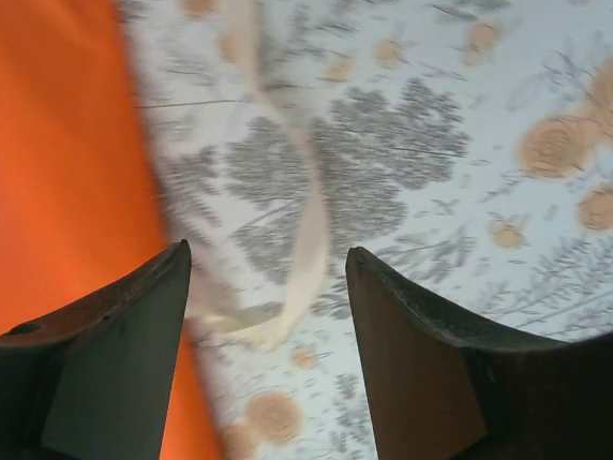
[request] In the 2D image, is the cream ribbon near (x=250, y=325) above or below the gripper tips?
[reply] Below
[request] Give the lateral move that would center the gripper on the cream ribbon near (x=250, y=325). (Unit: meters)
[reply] Left by 0.013 m
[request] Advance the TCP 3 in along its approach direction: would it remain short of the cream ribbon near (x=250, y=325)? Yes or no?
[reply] No
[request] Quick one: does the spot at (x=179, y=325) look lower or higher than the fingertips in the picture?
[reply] Lower
